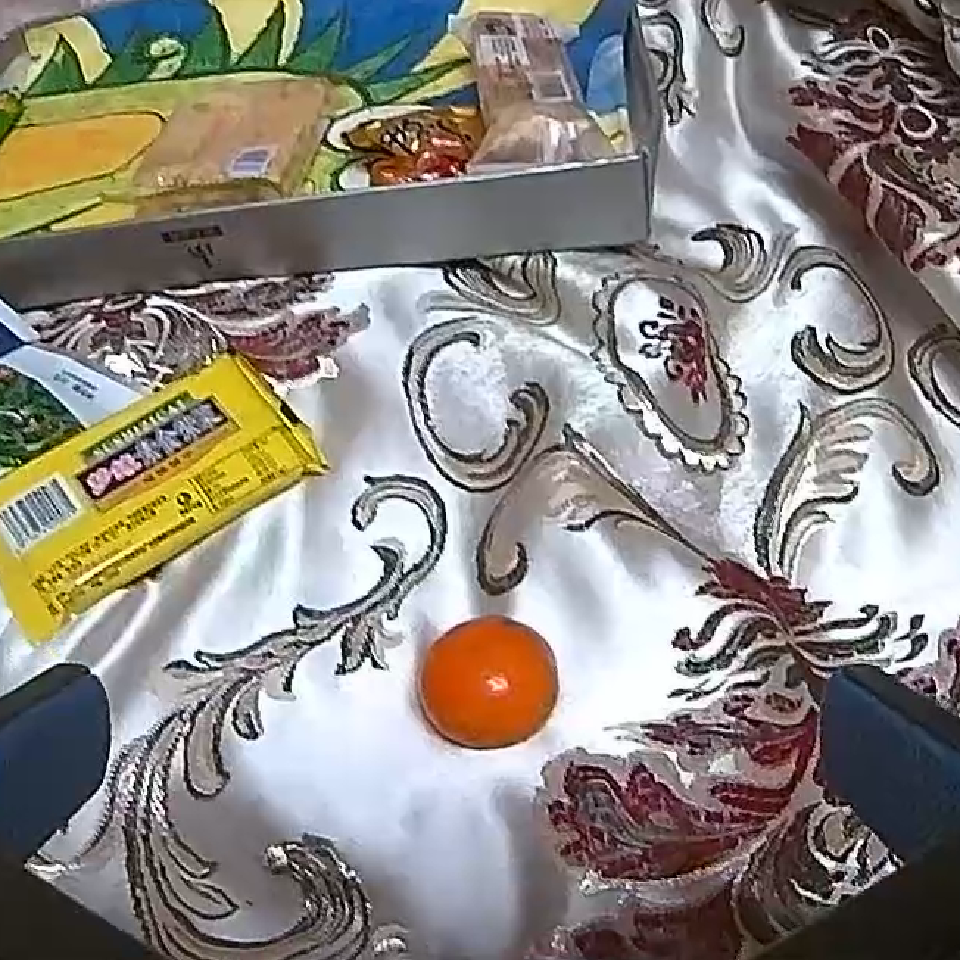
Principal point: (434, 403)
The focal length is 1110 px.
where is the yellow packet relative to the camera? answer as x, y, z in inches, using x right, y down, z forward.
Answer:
(-3.9, 1.0, 13.1)
